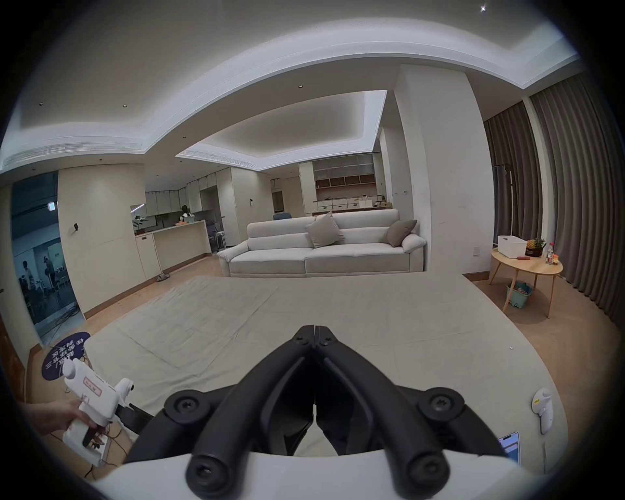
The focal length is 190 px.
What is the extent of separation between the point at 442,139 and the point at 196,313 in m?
2.33

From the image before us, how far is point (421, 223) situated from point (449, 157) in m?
0.78

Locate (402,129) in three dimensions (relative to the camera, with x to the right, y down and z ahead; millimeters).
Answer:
(1814, -2421, 2921)

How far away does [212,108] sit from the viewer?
1.66 metres

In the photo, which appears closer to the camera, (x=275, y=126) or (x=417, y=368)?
(x=417, y=368)

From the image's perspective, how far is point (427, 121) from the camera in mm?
1251

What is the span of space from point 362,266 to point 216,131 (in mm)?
2984

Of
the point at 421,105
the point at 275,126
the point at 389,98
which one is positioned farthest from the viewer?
the point at 275,126

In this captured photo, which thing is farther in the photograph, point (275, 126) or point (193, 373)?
point (275, 126)

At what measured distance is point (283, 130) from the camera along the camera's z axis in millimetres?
3470

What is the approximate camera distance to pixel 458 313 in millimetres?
539

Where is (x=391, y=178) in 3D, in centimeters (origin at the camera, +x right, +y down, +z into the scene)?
(156.8, -141.4, 329.4)

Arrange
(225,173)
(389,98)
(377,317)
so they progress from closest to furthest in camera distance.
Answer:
(377,317), (389,98), (225,173)

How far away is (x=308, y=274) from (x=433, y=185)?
5.325ft

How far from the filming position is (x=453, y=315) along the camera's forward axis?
54.1 centimetres

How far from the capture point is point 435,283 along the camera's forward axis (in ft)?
2.67

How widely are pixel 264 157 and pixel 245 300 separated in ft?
18.54

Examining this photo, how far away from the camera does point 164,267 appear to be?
3173 millimetres

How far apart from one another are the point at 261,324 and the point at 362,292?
1.623 ft

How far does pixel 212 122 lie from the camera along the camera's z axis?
6.553 ft

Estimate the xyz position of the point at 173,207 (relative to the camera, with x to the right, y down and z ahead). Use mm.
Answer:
(-4928, -1535, 5319)

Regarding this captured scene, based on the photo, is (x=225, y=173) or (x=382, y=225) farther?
(x=225, y=173)

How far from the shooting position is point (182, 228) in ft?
12.11
